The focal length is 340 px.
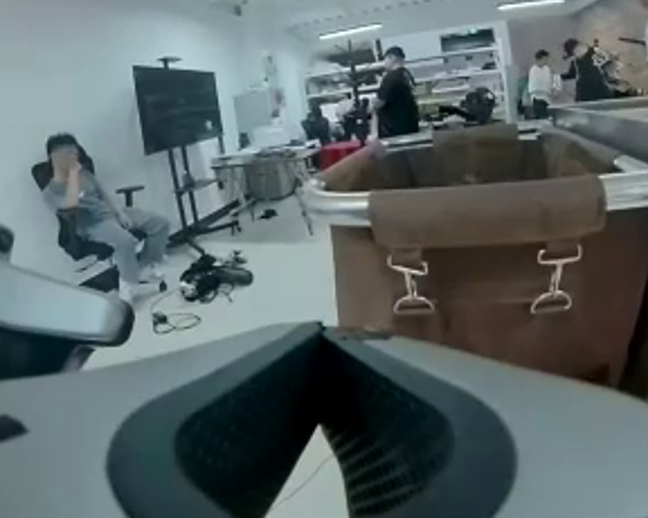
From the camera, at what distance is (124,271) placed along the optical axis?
2403 millimetres

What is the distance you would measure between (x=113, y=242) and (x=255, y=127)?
260.6 centimetres

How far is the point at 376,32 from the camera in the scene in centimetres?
408.6

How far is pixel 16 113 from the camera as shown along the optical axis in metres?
1.861

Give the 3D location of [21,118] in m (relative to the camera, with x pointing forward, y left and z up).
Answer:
(1.901, 2.339, 0.899)

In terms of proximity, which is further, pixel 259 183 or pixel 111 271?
pixel 259 183

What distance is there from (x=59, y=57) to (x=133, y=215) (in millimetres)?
1515

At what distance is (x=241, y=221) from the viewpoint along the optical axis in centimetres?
389.7

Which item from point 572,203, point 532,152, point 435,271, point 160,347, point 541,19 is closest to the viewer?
point 572,203

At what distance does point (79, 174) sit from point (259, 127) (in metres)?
2.562

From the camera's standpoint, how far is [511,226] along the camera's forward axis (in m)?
0.207

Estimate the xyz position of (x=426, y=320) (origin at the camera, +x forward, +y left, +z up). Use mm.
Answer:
(302, -89, -57)

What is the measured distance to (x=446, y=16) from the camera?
3784mm

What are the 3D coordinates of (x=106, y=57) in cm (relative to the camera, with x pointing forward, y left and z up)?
(241.8, 206.9, 174.1)

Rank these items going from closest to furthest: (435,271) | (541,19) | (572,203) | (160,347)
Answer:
(572,203) < (435,271) < (160,347) < (541,19)

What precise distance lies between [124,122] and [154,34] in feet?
3.581

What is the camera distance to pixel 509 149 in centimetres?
53.6

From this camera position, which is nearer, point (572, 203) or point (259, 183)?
point (572, 203)

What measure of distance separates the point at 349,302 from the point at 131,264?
251.4 cm

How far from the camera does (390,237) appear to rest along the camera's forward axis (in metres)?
0.245

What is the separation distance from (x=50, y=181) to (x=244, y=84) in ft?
9.973

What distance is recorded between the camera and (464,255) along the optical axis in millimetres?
254
